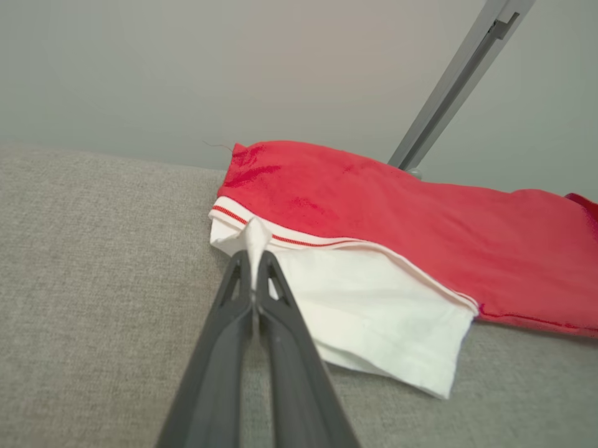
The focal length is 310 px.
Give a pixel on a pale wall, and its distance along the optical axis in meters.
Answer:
(112, 69), 0.392 meters

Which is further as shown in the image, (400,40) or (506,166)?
(506,166)

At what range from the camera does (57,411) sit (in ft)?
0.304

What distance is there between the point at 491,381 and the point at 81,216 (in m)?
0.238

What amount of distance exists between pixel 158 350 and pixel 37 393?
4.4cm

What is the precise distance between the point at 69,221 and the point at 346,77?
16.83 inches

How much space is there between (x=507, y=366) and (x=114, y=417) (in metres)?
0.195

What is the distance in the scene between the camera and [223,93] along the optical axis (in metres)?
0.448

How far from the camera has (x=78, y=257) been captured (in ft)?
0.453

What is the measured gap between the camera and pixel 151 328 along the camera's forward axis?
12.5cm

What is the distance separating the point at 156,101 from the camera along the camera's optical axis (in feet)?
1.427

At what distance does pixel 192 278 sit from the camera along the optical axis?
0.496ft

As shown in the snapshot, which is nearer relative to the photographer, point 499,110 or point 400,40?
point 400,40

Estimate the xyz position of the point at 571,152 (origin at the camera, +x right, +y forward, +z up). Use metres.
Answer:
(0.521, 0.633, 0.136)

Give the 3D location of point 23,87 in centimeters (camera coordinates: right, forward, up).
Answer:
(-37.4, 37.2, 18.9)

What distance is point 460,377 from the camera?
15.9cm

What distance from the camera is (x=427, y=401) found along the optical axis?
14.3 centimetres
